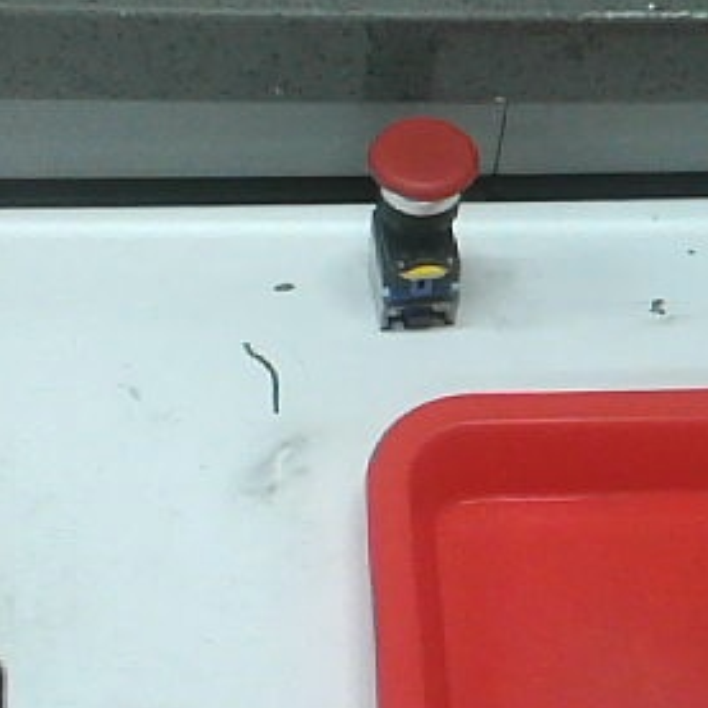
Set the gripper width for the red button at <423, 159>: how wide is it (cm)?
Roughly 3.8 cm.
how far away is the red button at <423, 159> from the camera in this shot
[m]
I'd estimate 0.429 m.
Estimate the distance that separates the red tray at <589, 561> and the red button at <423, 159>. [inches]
Approximately 5.8 in.
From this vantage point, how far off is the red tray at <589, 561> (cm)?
Roughly 41.5 cm from the viewpoint.
